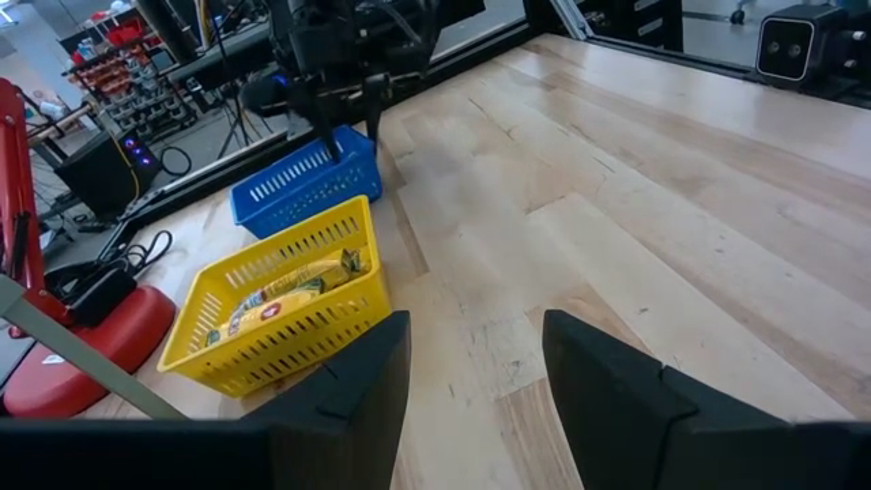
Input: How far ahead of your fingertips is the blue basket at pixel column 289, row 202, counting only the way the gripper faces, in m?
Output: 0.306
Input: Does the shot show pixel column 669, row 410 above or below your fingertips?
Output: below
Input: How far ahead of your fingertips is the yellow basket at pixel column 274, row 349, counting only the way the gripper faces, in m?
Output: 0.150
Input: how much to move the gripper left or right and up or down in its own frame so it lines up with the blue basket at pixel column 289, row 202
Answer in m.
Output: left: 0.152, then down: 0.044
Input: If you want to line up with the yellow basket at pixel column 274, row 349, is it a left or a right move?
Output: left
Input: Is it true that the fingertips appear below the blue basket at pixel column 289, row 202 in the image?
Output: yes
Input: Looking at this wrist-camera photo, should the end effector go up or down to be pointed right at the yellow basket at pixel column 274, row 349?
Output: down
